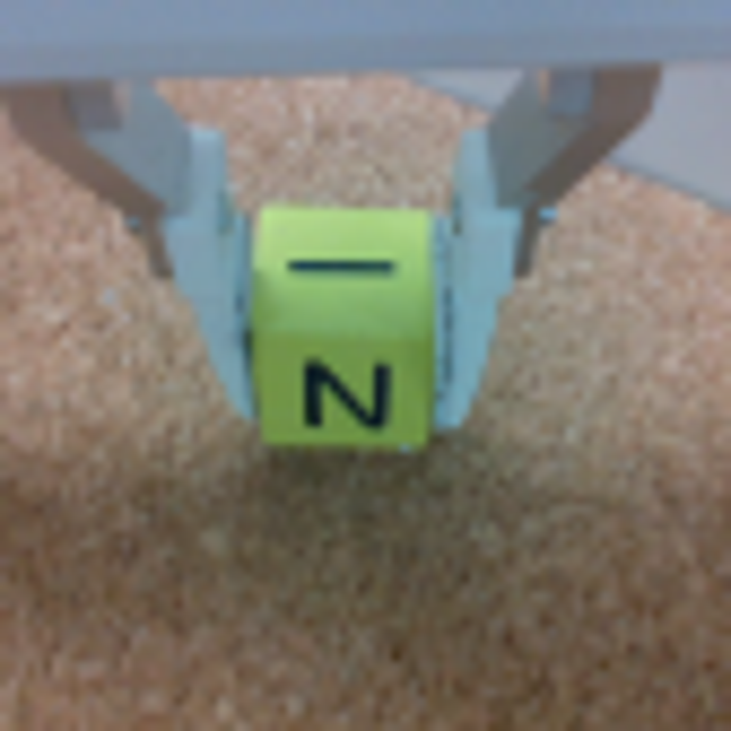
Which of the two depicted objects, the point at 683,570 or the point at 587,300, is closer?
the point at 683,570

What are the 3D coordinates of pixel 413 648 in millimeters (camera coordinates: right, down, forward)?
(7, 52, 168)

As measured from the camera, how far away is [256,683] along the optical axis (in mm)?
163

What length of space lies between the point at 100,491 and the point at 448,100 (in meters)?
0.15

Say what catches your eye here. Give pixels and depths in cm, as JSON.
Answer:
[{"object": "yellow block", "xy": [352, 335], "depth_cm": 17.1}]

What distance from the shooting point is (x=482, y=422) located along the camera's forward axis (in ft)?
0.66

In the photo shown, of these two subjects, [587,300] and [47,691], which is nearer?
[47,691]

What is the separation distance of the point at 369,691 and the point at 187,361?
0.08m

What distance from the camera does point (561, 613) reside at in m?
0.17

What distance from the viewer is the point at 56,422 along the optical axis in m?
0.20

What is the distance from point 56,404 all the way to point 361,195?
9.4 centimetres

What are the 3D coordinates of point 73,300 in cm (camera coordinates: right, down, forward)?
(-7.1, -1.6, 21.7)

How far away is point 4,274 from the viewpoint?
0.726ft

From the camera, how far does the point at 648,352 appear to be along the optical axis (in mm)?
216

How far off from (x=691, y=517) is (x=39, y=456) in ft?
0.44

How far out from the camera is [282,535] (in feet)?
0.60

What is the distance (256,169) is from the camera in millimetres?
245

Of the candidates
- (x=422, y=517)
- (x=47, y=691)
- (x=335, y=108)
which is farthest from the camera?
(x=335, y=108)
